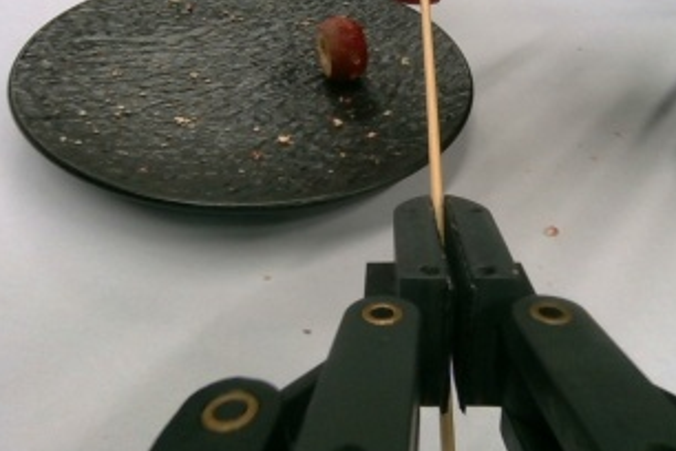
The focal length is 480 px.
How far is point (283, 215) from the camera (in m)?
0.194
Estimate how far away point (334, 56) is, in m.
0.234
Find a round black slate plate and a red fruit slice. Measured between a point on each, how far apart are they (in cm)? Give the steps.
Round black slate plate: at (173, 96), depth ≈ 22.3 cm
Red fruit slice: at (341, 47), depth ≈ 23.2 cm
Difference in the image plane ≈ 8.2 cm
Depth difference = 23.2 - 22.3 = 0.9 cm
Straight-line distance = √(difference in the image plane² + depth difference²) = √(8.2² + 0.9²) = 8.2 cm
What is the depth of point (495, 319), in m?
0.075
